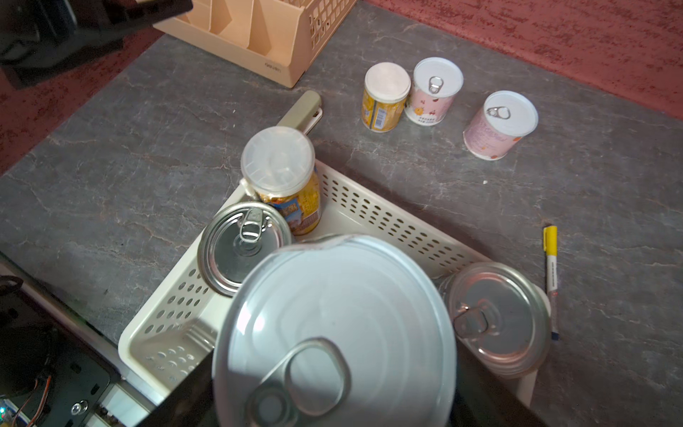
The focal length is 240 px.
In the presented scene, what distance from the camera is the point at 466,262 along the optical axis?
0.877ft

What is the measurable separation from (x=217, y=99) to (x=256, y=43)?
0.370 ft

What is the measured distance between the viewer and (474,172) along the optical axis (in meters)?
0.379

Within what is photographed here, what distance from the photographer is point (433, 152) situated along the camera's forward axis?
0.392 meters

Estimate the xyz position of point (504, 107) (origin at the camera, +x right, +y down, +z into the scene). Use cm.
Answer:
(24.4, -13.9, 34.8)

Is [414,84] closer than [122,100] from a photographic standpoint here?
Yes

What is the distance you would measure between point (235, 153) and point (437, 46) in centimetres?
43.6

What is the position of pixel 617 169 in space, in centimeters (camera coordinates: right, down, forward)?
(45.1, -6.0, 38.4)

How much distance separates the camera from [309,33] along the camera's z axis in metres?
0.407

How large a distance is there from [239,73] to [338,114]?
8.04 inches

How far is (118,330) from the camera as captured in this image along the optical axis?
0.965 feet

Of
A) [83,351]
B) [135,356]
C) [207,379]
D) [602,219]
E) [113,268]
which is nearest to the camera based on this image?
[207,379]

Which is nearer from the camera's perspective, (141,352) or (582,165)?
(141,352)

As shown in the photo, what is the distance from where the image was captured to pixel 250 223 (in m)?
0.229

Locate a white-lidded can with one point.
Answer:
(333, 314)

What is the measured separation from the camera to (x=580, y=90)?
0.440 meters

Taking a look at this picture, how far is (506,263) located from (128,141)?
60.4 centimetres

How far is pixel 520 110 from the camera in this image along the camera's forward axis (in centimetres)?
34.6
